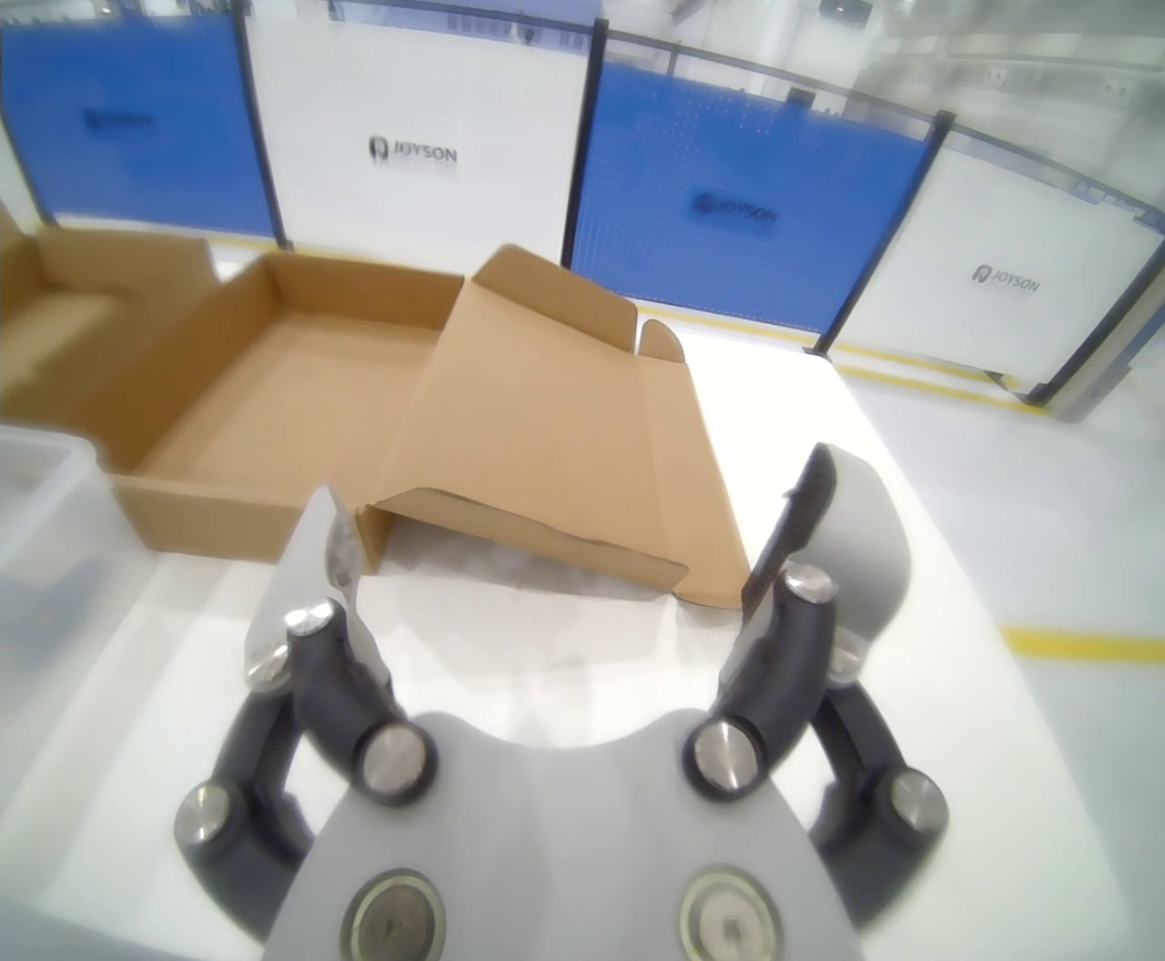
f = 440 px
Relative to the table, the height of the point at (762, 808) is 8.3 inches.
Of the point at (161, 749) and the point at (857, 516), the point at (161, 749) is lower.
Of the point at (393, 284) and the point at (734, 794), the point at (393, 284) is lower.
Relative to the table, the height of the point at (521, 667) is 0.0 inches.
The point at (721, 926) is 8.3 inches above the table.
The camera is 10.7 inches above the table.
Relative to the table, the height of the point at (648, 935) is 8.2 inches.
